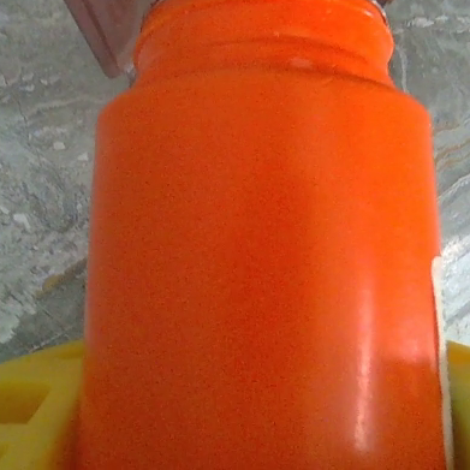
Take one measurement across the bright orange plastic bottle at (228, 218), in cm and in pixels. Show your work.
True size ~ 5.0 cm
Edges: (91, 218), (438, 218)
Size in pixels = 438 - 91 = 347 px
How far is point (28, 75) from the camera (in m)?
0.12
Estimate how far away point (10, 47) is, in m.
0.12
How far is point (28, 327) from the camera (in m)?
0.12
